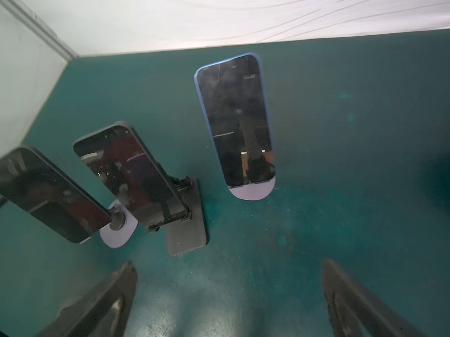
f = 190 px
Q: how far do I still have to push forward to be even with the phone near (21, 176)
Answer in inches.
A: 5.8 inches.
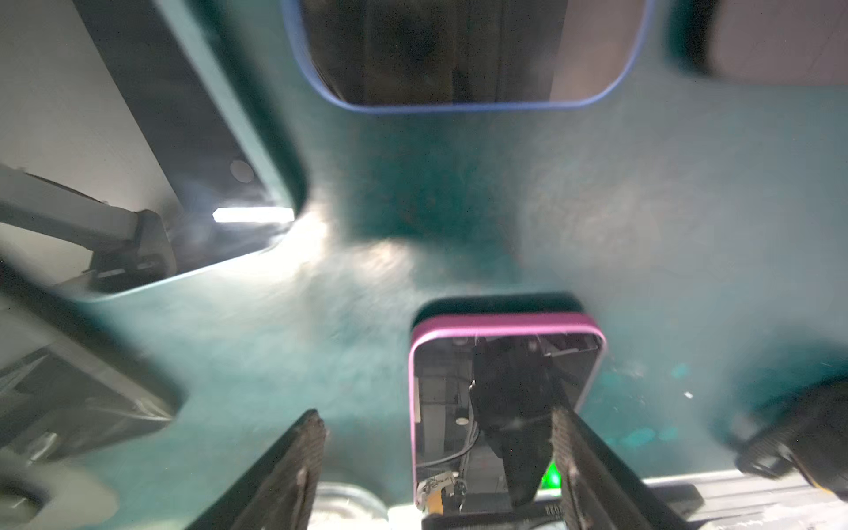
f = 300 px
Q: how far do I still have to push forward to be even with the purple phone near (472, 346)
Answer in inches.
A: 0.9 inches.
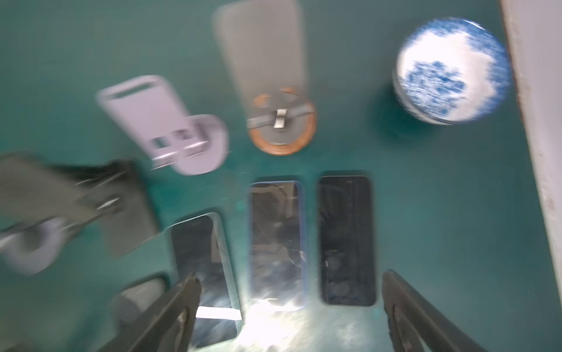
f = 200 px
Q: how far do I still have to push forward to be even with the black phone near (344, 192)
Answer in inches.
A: 6.4 inches.
